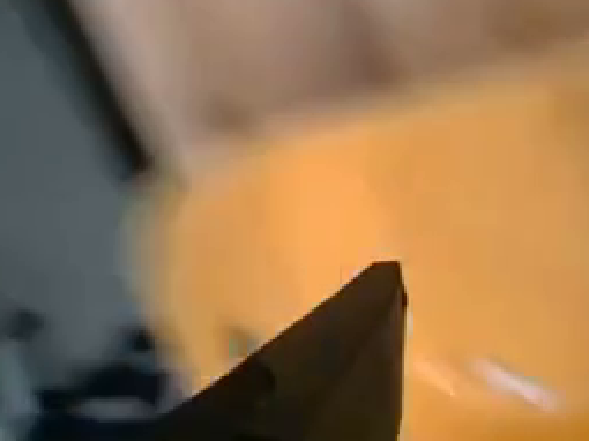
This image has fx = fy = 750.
1. Which lies at the greater depth: the spot at pixel (165, 211) or the spot at pixel (573, 419)?
a: the spot at pixel (165, 211) b: the spot at pixel (573, 419)
b
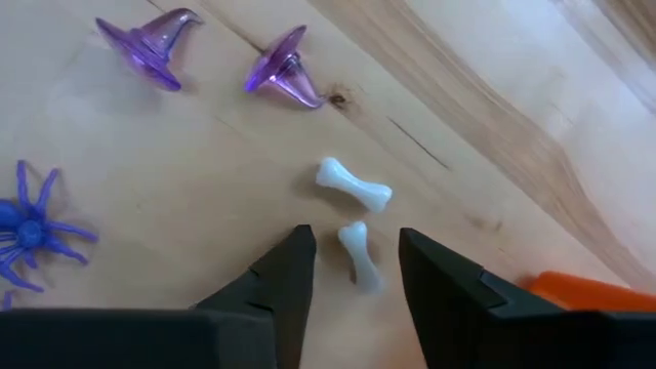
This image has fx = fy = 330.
2. Which lies at the greater depth: the small white bone at (356, 252) or the spot at pixel (256, 312)?
a: the small white bone at (356, 252) b: the spot at pixel (256, 312)
a
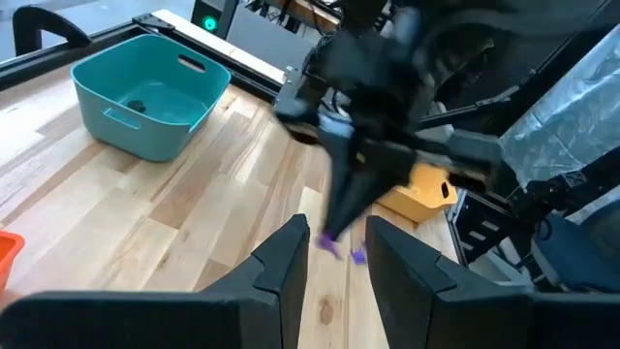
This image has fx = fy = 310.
3. Which lies at the greater depth: the spot at pixel (390, 292) or the green bin at (150, 92)?
a: the spot at pixel (390, 292) b: the green bin at (150, 92)
b
